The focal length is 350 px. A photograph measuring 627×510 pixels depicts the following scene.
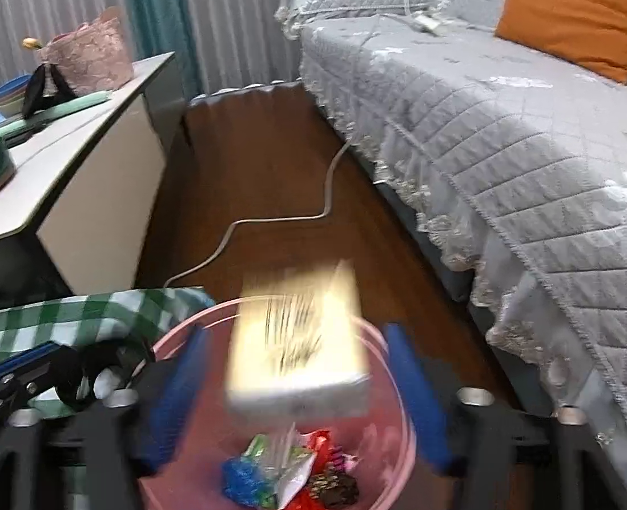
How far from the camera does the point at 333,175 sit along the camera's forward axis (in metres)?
1.049

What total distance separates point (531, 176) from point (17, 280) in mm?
567

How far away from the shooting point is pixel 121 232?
1.670 ft

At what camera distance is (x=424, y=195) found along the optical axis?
1.884 ft

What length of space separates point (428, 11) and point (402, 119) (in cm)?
122.8

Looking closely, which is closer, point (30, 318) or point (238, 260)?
point (30, 318)

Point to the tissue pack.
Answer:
(296, 342)

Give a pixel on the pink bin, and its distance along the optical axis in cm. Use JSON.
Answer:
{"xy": [369, 478], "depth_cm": 37.2}

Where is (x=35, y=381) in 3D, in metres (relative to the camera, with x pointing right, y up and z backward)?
(-0.132, -0.063, -0.121)

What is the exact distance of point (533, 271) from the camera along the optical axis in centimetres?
34.1

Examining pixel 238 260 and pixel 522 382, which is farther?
pixel 238 260

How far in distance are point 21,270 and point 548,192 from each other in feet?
1.820

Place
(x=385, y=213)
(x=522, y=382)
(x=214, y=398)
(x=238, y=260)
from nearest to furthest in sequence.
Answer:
(x=214, y=398) → (x=522, y=382) → (x=238, y=260) → (x=385, y=213)

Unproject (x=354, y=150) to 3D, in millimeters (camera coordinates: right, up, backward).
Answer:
(123, 309, -1008)

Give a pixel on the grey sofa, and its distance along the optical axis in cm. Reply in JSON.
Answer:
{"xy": [554, 154], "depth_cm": 28.3}

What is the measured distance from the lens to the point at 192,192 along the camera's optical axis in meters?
1.056

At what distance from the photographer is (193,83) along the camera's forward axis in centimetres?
185.0

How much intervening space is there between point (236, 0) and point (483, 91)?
6.125 ft

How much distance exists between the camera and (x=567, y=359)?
29.7 centimetres

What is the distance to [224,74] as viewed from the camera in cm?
191.3
